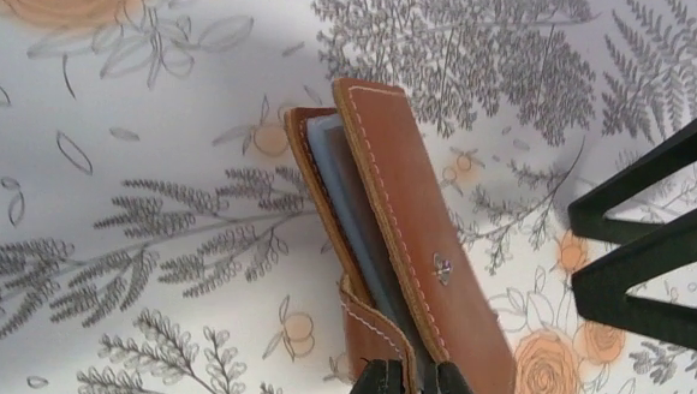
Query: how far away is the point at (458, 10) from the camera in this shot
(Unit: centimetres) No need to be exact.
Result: around 21 centimetres
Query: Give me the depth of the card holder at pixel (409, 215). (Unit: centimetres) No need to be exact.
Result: around 12 centimetres
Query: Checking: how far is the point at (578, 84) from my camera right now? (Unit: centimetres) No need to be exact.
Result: around 24 centimetres
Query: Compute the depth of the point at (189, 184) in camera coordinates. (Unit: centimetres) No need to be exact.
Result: around 16 centimetres
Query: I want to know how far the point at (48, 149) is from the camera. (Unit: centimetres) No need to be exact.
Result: around 15 centimetres
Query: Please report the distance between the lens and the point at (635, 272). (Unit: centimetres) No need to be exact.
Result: around 14 centimetres
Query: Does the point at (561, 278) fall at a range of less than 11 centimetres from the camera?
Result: no
